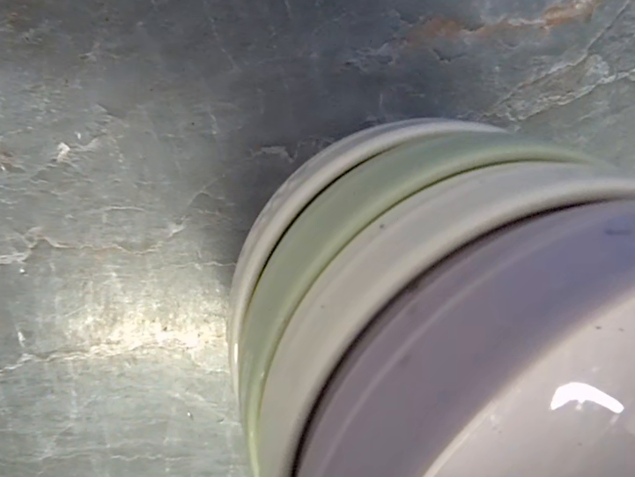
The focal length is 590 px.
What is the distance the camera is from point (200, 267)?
21.3cm

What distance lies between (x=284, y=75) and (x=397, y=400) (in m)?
0.14

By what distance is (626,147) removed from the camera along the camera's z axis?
24.5 cm

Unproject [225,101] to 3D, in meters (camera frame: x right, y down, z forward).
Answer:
(-0.031, -0.043, 0.199)

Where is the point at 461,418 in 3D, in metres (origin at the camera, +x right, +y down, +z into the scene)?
(0.018, 0.021, 0.077)

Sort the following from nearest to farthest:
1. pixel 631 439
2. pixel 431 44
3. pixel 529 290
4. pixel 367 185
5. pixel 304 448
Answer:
pixel 529 290, pixel 304 448, pixel 367 185, pixel 631 439, pixel 431 44

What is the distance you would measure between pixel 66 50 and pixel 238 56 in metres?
0.05

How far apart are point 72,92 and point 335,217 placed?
10.8 cm

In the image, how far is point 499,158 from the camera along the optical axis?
0.13m

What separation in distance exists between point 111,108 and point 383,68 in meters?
0.09

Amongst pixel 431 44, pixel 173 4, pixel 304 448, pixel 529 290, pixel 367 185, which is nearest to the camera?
pixel 529 290

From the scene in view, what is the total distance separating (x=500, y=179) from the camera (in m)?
0.11

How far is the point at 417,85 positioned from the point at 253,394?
0.13m

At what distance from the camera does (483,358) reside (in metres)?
0.08

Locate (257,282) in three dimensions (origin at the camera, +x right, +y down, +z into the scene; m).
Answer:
(-0.016, 0.010, 0.149)

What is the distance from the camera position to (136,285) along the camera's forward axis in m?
0.21

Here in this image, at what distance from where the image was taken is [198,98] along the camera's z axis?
196 mm

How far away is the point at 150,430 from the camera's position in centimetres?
22.6

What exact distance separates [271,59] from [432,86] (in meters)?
0.06

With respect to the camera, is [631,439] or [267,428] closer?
[267,428]

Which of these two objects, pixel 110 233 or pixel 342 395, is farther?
pixel 110 233

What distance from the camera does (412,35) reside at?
210 mm

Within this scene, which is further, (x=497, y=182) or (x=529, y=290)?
(x=497, y=182)
